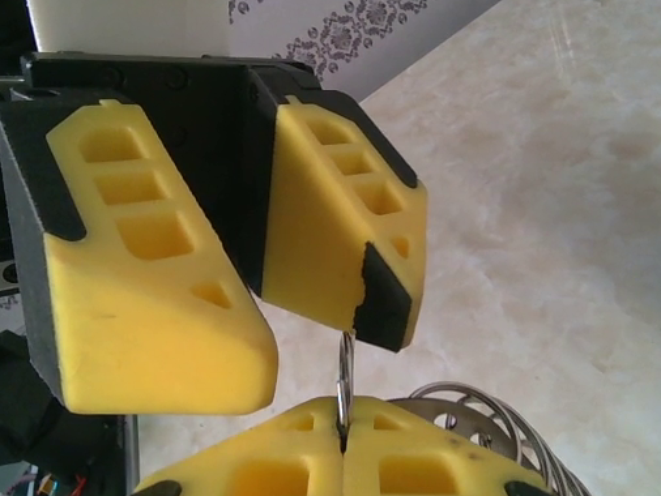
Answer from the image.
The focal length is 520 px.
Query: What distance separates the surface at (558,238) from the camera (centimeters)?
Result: about 39.1 centimeters
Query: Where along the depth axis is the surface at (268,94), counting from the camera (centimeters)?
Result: about 12.8 centimeters
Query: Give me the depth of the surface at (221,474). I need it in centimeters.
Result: about 6.8 centimeters
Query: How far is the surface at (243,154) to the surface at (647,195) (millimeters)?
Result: about 350 millimeters
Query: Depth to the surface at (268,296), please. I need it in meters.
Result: about 0.146 meters
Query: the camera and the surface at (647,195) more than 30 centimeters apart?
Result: yes
